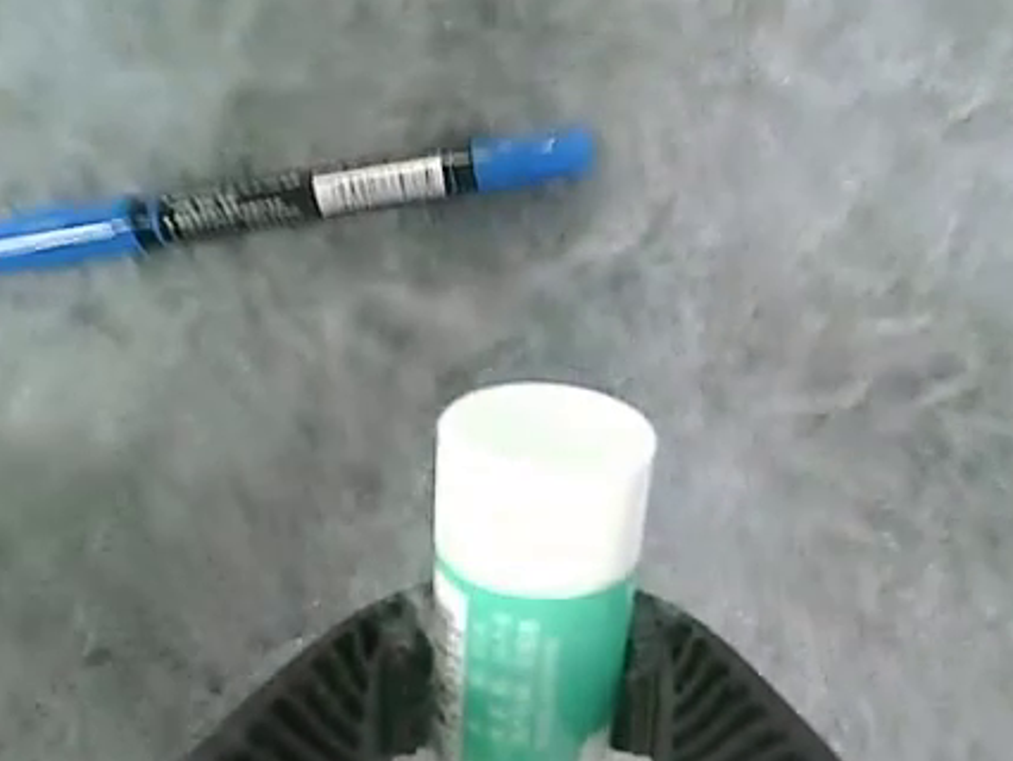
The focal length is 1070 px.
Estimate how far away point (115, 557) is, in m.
0.259
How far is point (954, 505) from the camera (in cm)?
25.7
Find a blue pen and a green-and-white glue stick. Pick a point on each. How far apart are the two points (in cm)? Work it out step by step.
Blue pen: pixel (272, 193), depth ≈ 24.4 cm
Green-and-white glue stick: pixel (519, 709), depth ≈ 11.8 cm
Difference in the image plane ≈ 10.8 cm
Depth difference = 24.4 - 11.8 = 12.6 cm
Straight-line distance = √(difference in the image plane² + depth difference²) = √(10.8² + 12.6²) = 16.6 cm
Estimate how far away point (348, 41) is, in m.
0.239
